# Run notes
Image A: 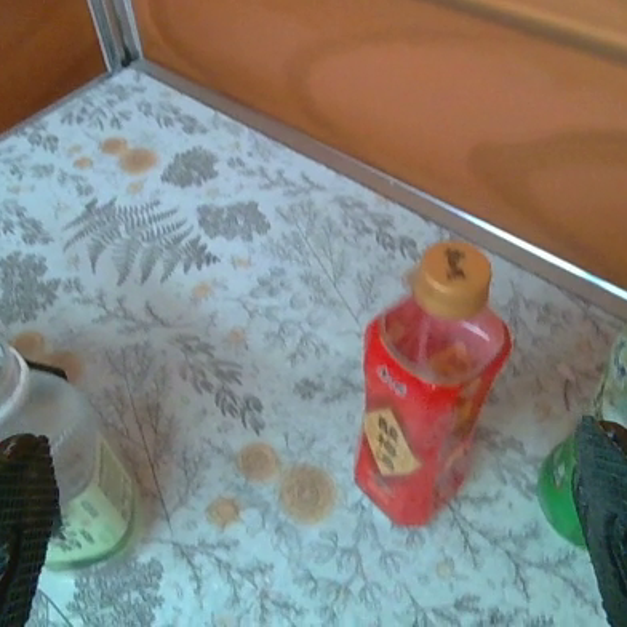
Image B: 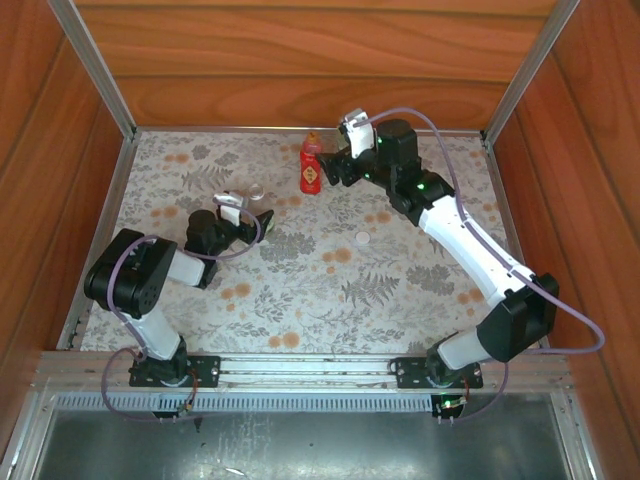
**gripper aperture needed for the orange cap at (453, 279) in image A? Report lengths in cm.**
3 centimetres.

